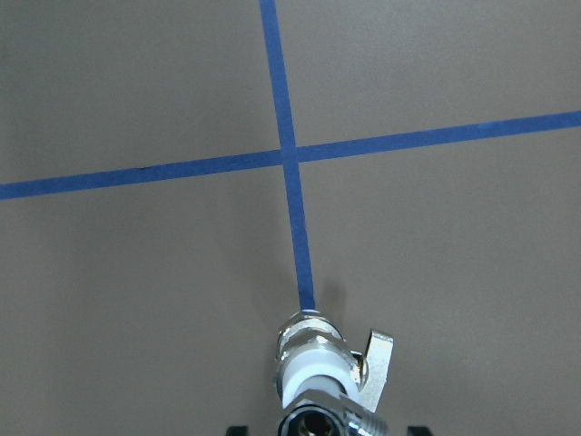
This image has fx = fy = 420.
Tell me the distance from the camera to the surface at [77, 321].
Answer: 276 mm
I need to know if the surface at [29, 349] is closer than 400 mm to the camera.
Answer: yes
The surface at [428, 409] is how far from the camera?
Answer: 273 mm
I'd like the distance from the camera to the surface at [421, 245].
Answer: 271 mm
Distance of the surface at [441, 408] from camera < 100 mm?
Answer: no
Please verify whether the lens is less than 100 mm from the surface at [540, 269].
Answer: no
